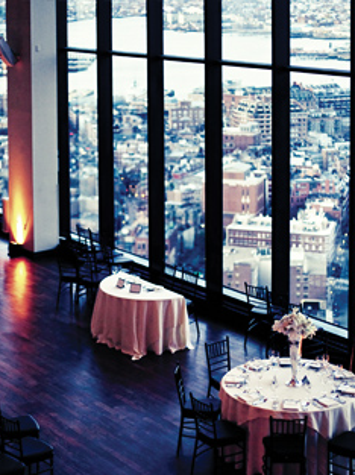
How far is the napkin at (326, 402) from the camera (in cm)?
859.0
